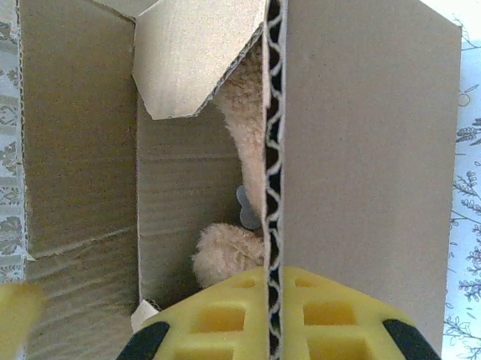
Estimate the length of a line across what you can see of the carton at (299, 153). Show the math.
True span ≈ 23.6 cm
Opposite edges: (24, 161), (453, 150)
Apparent span = √((453 − 24)² + (161 − 150)²) = 429 px
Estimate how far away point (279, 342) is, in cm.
6.1
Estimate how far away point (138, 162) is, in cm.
21.0
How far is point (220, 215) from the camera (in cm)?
24.7
